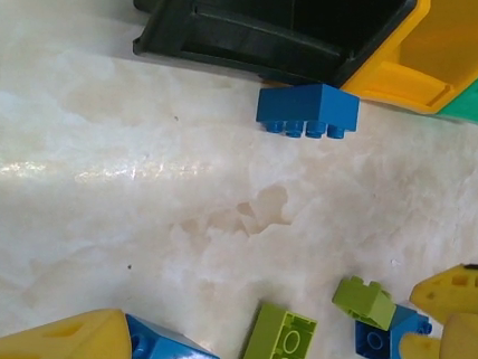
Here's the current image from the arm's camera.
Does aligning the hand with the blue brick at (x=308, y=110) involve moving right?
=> Yep
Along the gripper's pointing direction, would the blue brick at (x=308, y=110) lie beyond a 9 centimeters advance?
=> Yep
